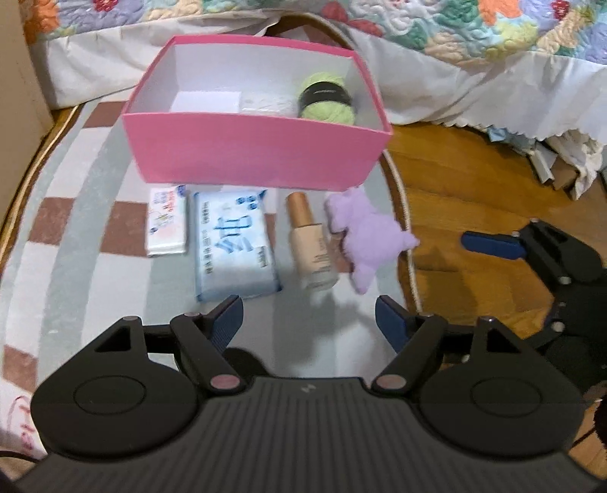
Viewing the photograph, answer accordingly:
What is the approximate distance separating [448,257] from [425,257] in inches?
1.73

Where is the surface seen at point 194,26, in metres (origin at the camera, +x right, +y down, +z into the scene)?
(-0.192, -0.357, 0.361)

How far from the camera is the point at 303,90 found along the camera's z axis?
14.89 inches

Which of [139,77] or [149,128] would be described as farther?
[139,77]

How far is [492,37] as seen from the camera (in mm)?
279

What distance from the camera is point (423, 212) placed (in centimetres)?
39.3

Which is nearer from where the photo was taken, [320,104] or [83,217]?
[83,217]

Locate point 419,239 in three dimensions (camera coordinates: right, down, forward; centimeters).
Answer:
(15.4, 0.7, 36.5)

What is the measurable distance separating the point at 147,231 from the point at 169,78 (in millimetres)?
242

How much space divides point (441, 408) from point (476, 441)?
1.2cm

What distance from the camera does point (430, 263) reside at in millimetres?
351

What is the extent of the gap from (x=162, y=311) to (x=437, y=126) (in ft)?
1.951

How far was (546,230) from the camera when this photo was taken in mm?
163

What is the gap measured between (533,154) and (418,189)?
0.515 metres

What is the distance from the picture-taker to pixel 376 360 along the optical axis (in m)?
0.270

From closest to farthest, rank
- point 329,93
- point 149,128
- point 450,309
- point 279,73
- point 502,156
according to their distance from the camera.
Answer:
point 149,128
point 450,309
point 329,93
point 279,73
point 502,156

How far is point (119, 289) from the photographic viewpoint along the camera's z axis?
24.1 cm

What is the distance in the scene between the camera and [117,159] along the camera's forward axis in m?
0.311

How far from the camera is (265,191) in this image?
32.5 cm

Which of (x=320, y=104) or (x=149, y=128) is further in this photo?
(x=320, y=104)

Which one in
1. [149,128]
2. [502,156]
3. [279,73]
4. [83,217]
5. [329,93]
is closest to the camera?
[149,128]

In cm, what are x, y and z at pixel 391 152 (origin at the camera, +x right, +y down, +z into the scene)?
(14.1, -13.6, 44.0)

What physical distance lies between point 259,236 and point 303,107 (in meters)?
0.198
